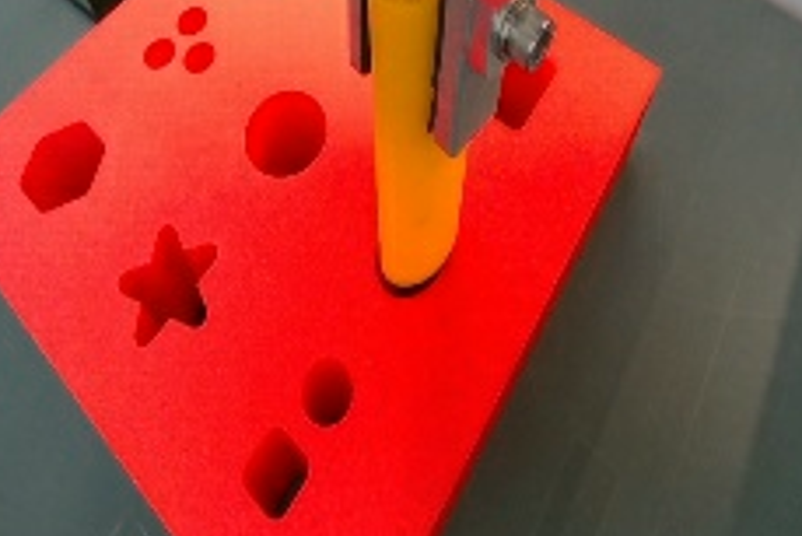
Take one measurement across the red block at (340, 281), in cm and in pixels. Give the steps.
True size ≈ 23.1 cm
Endpoints: (22, 98), (514, 381)
Apparent size = √((514 - 22)² + (381 - 98)²) = 568 px
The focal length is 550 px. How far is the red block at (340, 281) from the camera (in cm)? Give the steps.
Distance = focal length · true size / apparent size = 550 · 23.1 / 568 = 22.4 cm
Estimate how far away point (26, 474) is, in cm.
22.5
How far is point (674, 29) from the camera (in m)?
0.32
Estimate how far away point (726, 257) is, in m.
0.26
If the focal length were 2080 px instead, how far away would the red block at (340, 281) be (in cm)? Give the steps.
Distance = focal length · true size / apparent size = 2080 · 23.1 / 568 = 84.6 cm
